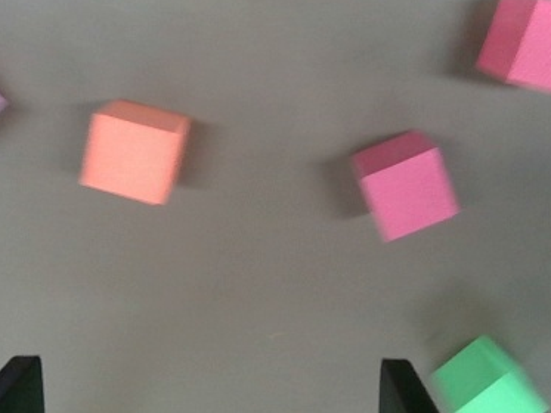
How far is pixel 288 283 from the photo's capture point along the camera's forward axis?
0.549 meters

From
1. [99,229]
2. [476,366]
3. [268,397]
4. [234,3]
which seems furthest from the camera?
[268,397]

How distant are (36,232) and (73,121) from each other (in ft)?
0.376

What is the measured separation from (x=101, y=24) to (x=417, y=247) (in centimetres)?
34.1

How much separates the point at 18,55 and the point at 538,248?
49.3 centimetres

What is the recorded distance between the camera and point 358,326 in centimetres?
57.1

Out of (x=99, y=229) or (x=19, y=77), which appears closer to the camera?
(x=19, y=77)

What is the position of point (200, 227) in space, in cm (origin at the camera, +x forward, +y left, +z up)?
(52.3, 6.9, -1.9)

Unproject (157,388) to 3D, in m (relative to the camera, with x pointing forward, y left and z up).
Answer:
(0.593, 0.122, -0.187)

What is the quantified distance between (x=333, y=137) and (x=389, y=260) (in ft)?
0.434

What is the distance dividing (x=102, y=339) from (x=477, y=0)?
46.1 cm

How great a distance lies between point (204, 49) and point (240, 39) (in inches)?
1.19

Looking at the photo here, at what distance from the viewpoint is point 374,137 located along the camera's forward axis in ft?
1.629

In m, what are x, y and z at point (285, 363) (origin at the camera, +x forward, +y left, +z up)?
(0.585, -0.010, -0.157)

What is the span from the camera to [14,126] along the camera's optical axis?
1.577 feet

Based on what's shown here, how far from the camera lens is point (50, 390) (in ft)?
1.936

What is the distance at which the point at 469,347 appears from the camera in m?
0.580

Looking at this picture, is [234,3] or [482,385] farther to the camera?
[482,385]

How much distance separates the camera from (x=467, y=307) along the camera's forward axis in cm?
56.7

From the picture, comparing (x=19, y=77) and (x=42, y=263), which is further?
(x=42, y=263)

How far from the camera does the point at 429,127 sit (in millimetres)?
495

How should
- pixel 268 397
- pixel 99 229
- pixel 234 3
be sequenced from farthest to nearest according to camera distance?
1. pixel 268 397
2. pixel 99 229
3. pixel 234 3

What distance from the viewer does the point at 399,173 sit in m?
0.449
